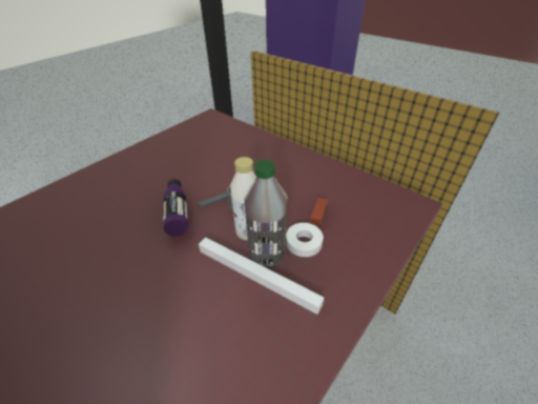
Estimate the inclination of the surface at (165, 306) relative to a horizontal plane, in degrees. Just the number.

0

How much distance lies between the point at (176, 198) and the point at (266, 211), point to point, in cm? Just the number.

26.0

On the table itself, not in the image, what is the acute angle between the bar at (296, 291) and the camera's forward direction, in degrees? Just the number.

58

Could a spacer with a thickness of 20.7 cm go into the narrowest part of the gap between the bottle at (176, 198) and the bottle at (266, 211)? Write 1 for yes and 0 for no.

0

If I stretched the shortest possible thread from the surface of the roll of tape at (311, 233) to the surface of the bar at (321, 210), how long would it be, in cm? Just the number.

1.3

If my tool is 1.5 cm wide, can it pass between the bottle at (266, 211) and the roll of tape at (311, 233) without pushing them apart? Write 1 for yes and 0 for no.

0

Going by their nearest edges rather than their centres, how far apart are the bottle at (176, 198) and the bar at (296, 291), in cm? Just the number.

4.9

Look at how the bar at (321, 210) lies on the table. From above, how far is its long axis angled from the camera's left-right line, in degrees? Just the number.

70

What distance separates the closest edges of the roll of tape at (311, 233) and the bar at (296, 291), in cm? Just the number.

6.8

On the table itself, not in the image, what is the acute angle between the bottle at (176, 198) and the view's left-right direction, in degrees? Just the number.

76

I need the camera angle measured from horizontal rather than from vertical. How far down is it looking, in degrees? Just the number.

42

